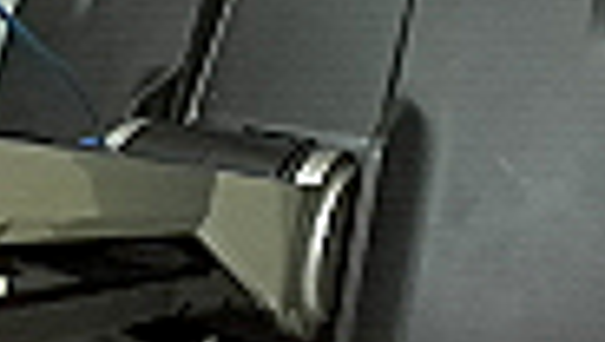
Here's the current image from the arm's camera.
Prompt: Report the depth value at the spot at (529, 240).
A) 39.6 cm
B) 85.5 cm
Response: A

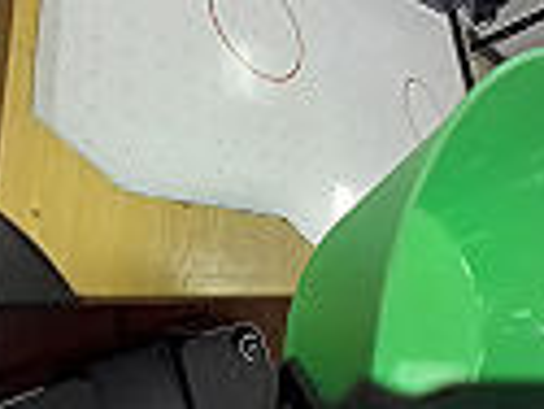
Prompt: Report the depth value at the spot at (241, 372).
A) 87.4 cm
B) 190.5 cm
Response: A

